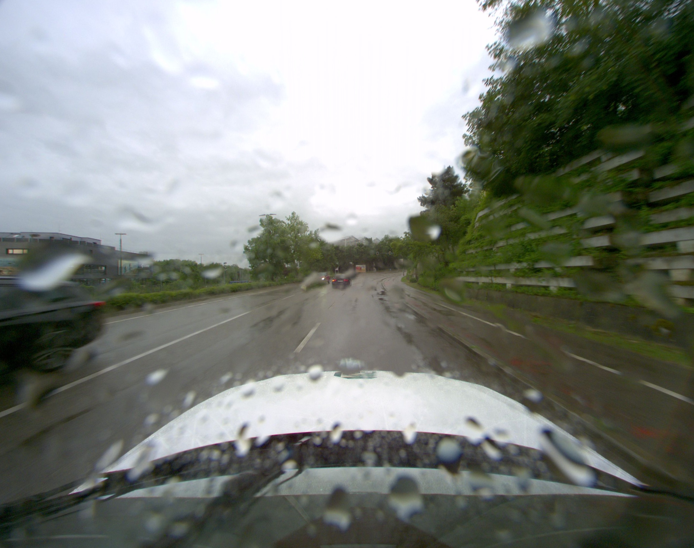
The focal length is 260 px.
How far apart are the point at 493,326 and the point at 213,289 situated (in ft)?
52.6

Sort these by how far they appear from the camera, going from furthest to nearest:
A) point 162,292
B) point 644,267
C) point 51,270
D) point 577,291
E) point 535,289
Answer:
point 51,270
point 162,292
point 535,289
point 577,291
point 644,267

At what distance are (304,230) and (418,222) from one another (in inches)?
657

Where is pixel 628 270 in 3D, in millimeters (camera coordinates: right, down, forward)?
(7120, -38, 6677)

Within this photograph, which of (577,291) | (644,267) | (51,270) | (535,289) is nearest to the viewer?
(644,267)

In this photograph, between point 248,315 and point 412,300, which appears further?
point 412,300

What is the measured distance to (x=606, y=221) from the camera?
6.97m

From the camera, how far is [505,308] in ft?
30.8

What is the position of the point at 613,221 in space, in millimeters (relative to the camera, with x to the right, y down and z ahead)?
(6889, -1319, 6840)

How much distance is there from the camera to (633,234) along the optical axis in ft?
21.0

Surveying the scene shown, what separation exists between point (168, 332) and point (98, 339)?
1982 mm

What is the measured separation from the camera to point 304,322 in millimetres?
7916

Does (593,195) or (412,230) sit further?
(412,230)

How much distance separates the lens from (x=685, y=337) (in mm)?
4529

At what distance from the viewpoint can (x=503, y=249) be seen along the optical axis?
36.7ft

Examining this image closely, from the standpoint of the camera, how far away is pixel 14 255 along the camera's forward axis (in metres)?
63.5

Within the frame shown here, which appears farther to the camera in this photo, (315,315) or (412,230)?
(412,230)

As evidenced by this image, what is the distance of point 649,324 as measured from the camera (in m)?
5.08

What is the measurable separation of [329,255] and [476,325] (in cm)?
4651

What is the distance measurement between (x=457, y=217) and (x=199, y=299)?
23.8m

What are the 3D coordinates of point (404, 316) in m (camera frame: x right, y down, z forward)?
(1.82, 1.49, 8.93)

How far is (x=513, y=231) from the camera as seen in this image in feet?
35.4

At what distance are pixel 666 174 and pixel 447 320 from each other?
240 inches
